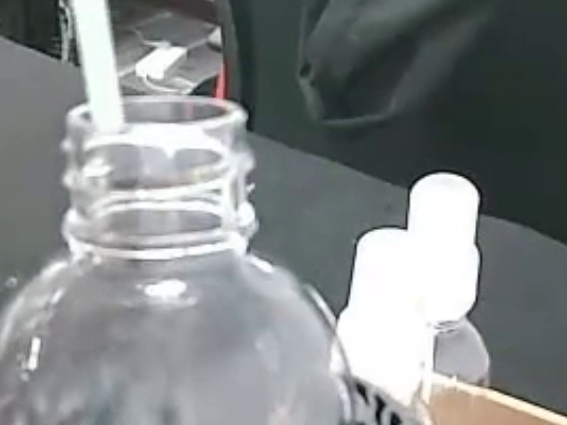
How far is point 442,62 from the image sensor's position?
673mm

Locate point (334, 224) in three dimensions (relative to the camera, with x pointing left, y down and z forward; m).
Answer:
(-0.026, 0.006, 0.501)

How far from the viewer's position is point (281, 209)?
0.51 m

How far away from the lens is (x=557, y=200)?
2.456 ft

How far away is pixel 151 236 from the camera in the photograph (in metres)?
0.12

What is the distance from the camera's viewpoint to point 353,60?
0.69 meters

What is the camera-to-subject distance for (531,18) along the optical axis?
678mm

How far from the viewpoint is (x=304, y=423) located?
0.13m

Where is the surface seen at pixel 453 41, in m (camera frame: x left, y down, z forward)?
(-0.114, -0.115, 0.667)

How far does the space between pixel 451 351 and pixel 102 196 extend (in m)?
0.19

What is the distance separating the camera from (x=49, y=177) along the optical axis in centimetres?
53.0

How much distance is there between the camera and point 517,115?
2.361ft

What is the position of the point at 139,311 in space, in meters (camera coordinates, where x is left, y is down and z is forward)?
(0.019, 0.013, 0.125)

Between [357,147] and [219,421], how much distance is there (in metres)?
0.65

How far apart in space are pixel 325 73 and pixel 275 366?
0.60 metres

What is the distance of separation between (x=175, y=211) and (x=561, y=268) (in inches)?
14.96
